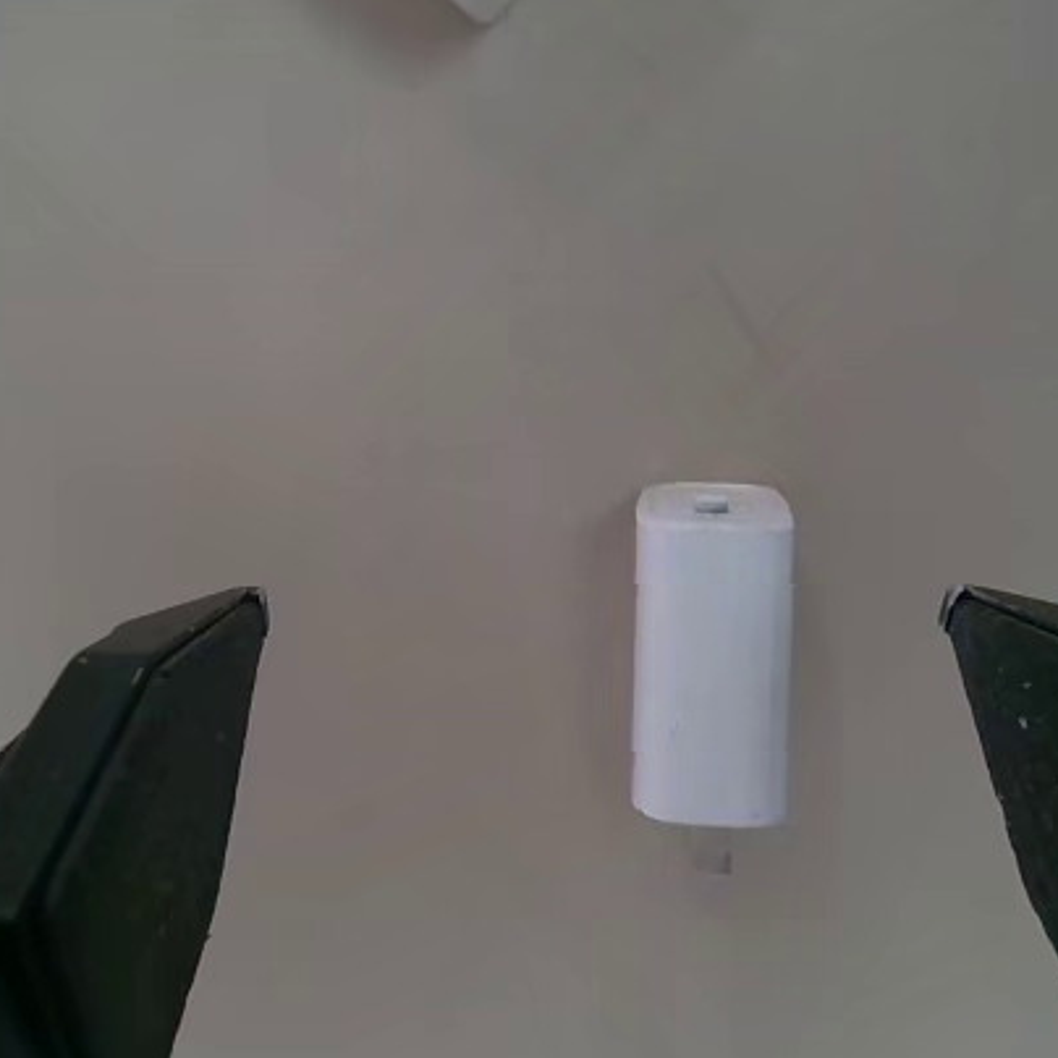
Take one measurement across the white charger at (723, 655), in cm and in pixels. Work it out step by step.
Physical span ≈ 2.2 cm
Edges: (635, 654), (790, 657)
Span in pixels = √((790 − 635)² + (657 − 654)²) = 155 px
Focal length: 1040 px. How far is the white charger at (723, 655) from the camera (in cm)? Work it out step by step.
Depth = focal length × physical span / span in pixels = 1040 × 2.2 / 155 = 14.8 cm
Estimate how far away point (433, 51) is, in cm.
15.7
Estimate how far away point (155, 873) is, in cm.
7.2
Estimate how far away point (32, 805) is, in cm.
6.4
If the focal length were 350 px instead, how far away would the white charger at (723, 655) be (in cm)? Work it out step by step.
Depth = focal length × physical span / span in pixels = 350 × 2.2 / 155 = 5.0 cm
